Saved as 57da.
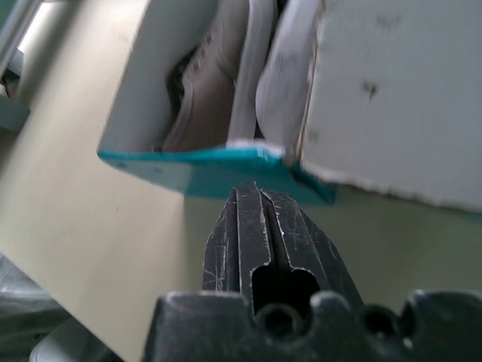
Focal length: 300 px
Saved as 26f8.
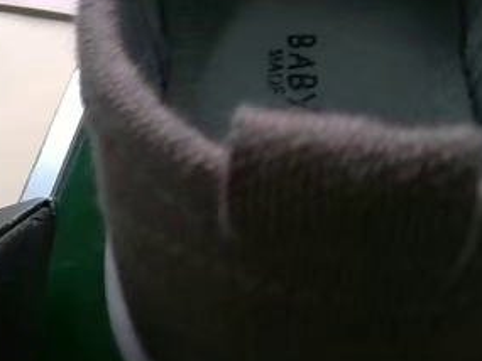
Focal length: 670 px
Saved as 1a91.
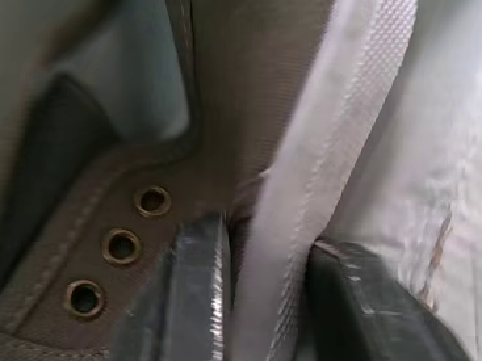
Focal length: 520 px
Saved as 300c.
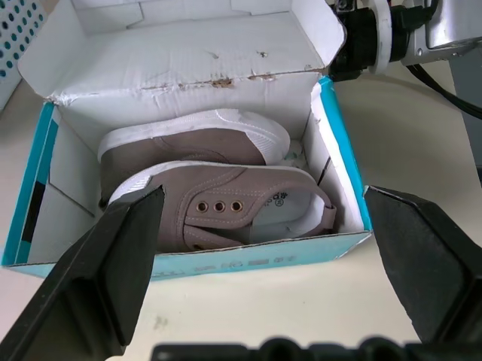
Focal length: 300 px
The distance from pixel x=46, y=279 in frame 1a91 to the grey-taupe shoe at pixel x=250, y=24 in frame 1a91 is 6.7 cm.
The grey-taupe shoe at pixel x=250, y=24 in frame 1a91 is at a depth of 11.2 cm.
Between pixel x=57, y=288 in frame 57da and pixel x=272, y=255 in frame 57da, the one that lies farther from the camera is pixel x=57, y=288 in frame 57da.
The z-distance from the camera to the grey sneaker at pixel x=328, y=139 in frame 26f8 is 5.3 cm.
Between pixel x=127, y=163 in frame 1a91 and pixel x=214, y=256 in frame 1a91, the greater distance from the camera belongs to pixel x=127, y=163 in frame 1a91.
